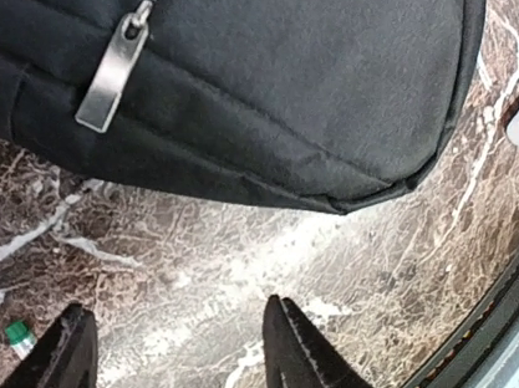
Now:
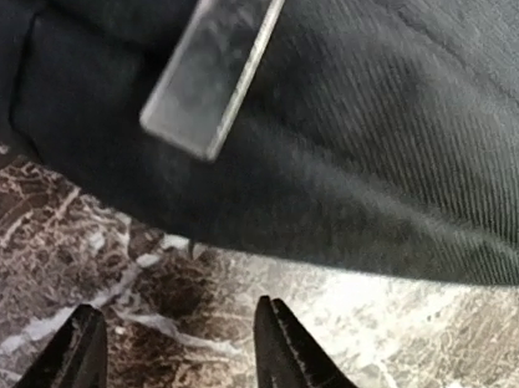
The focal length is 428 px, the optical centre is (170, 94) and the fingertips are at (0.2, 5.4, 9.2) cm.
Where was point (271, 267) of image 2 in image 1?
[158, 203]
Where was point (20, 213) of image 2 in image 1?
out of view
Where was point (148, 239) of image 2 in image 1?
[72, 184]
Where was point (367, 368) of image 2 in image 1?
[239, 281]
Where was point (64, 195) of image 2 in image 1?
[13, 156]
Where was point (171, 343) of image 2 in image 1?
[92, 258]
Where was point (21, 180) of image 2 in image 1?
out of view
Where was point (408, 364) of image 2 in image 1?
[273, 280]
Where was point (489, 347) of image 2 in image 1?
[345, 273]
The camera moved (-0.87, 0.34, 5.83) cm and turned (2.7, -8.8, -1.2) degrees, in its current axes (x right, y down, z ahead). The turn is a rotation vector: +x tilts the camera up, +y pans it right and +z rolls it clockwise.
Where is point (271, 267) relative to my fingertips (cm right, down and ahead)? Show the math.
Match in image 1: (158, 203)
Lens distortion: too large to triangulate
Depth ≈ 11.8 cm
Right of the camera ≈ 3.0 cm
Down from the camera ≈ 5.2 cm
From the fingertips = (right, down, depth) - fingertips = (3.0, 5.2, 11.8) - (0.2, 5.4, 9.2) = (2.8, -0.2, 2.6) cm
Would closing now pinch that exact spot? no
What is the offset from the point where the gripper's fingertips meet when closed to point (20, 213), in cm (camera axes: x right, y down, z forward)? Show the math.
Match in image 1: out of view, so can't triangulate
Depth ≈ 11.9 cm
Right of the camera ≈ -4.5 cm
Down from the camera ≈ 3.5 cm
From the fingertips = (right, down, depth) - fingertips = (-4.5, 3.5, 11.9) - (0.2, 5.4, 9.2) = (-4.7, -1.9, 2.7) cm
Would closing now pinch that exact spot? no
